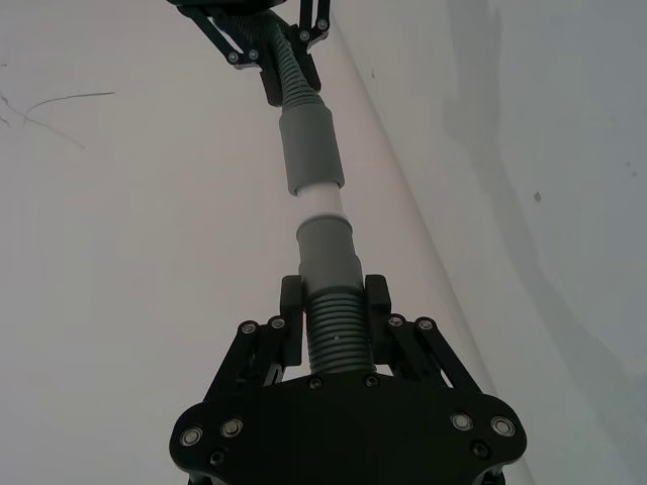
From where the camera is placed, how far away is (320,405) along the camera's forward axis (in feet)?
0.313

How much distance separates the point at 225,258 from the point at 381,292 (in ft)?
1.050

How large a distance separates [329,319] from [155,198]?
0.382m

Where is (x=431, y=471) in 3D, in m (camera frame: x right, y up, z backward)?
(0.022, -0.045, -0.079)

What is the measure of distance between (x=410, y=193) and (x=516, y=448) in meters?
0.292

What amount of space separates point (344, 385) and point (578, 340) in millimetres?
156

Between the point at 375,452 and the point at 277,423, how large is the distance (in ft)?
0.076

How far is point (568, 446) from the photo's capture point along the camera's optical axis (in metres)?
0.216

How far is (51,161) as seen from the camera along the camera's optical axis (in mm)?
471

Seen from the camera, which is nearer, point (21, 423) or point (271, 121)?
point (21, 423)

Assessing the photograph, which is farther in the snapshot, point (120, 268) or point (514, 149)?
point (120, 268)

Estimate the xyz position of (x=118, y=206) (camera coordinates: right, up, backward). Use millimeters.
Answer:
(-238, 44, -462)

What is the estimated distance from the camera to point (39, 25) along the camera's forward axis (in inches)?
20.44

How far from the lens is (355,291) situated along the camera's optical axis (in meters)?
0.155

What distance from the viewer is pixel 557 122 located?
0.190 m

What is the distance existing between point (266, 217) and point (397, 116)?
0.614ft

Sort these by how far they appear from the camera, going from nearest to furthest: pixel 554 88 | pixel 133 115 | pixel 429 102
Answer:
pixel 554 88 < pixel 429 102 < pixel 133 115

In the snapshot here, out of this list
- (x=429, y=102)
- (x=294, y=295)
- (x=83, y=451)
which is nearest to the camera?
(x=294, y=295)

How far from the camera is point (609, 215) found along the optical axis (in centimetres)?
17.1

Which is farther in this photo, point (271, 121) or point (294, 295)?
point (271, 121)

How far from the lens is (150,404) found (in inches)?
15.74

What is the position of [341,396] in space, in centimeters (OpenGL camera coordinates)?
(0.5, -3.8, -9.8)

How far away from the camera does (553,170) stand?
197mm
